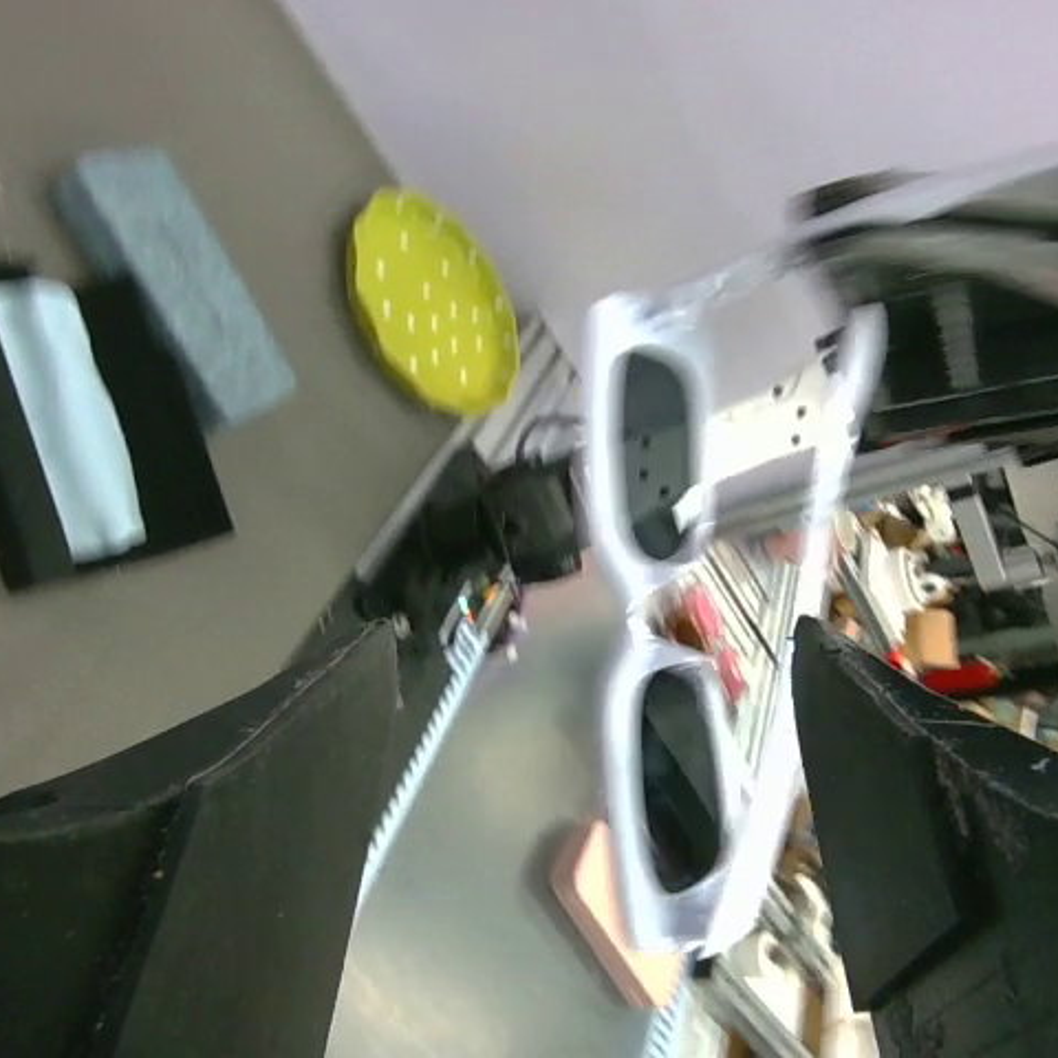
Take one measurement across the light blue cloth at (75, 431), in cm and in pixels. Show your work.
Real span ≈ 14.9 cm
Opposite edges: (26, 281), (116, 553)
Span in pixels = √((116 − 26)² + (553 − 281)²) = 287 px
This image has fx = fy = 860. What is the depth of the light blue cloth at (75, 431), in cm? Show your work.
Distance = focal length × real span / span in pixels = 860 × 14.9 / 287 = 44.6 cm
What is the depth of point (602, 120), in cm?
72.4
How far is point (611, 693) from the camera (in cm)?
18.5
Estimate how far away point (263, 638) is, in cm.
52.5
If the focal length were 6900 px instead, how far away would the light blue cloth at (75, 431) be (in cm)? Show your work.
Distance = focal length × real span / span in pixels = 6900 × 14.9 / 287 = 358.2 cm
